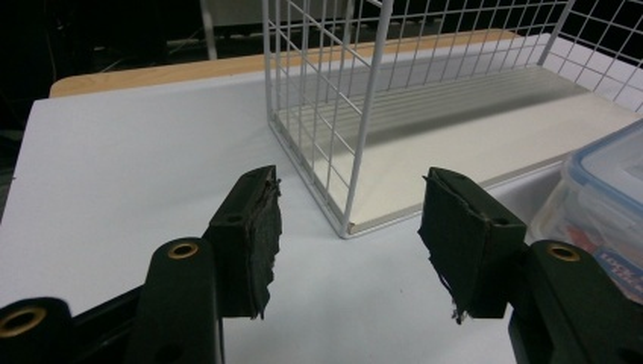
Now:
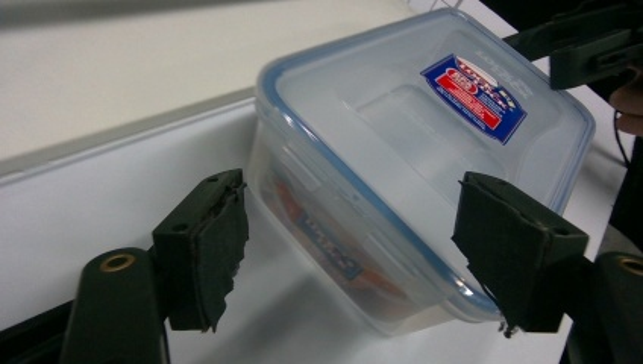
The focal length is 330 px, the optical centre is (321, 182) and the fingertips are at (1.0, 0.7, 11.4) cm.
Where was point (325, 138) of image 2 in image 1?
[628, 194]
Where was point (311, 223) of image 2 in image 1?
[607, 257]
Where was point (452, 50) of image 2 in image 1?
out of view
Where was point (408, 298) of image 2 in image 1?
out of view
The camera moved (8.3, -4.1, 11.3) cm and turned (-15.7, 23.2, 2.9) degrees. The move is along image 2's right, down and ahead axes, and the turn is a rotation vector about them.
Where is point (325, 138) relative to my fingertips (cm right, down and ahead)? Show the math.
Match in image 1: (628, 194)
Lens distortion: small
With the camera's turn undone = (628, 194) rotated by (15.7, -23.2, -2.9) degrees = (442, 99)
Disparity in x = 442 - 325 = 117 px
Pixels from centre = 442 - 321 = 121 px
Depth = (focal length * move right - pixels from centre * move ahead) / disparity = (330 * 8.3 - 121 * 11.3) / 117 = (2739 - 1367.3) / 117 = 1371.7 / 117 = 11.7 cm
Right of the camera = (x - centre x) * depth / focal length = (325 - 321) * 11.7 / 330 = 0.1 cm
Down from the camera = (y - centre y) * depth / focal length = (138 - 182) * 11.7 / 330 = -1.6 cm
Offset = (right, down, depth) - fingertips = (0.1, -1.6, 11.7) - (1.0, 0.7, 11.4) = (-0.9, -2.3, 0.3) cm
Between the fingers? no
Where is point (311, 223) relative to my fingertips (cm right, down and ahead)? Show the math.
Match in image 1: (607, 257)
Lens distortion: small
With the camera's turn undone = (607, 257) rotated by (15.7, -23.2, -2.9) degrees = (424, 150)
Disparity in x = 424 - 311 = 113 px
Pixels from centre = 424 - 321 = 103 px
Depth = (focal length * move right - pixels from centre * move ahead) / disparity = (330 * 8.3 - 103 * 11.3) / 113 = (2739 - 1163.9) / 113 = 1575.1 / 113 = 13.9 cm
Right of the camera = (x - centre x) * depth / focal length = (311 - 321) * 13.9 / 330 = -0.4 cm
Down from the camera = (y - centre y) * depth / focal length = (223 - 182) * 13.9 / 330 = 1.7 cm
Offset = (right, down, depth) - fingertips = (-0.4, 1.7, 13.9) - (1.0, 0.7, 11.4) = (-1.4, 1.0, 2.5) cm
Between the fingers? no
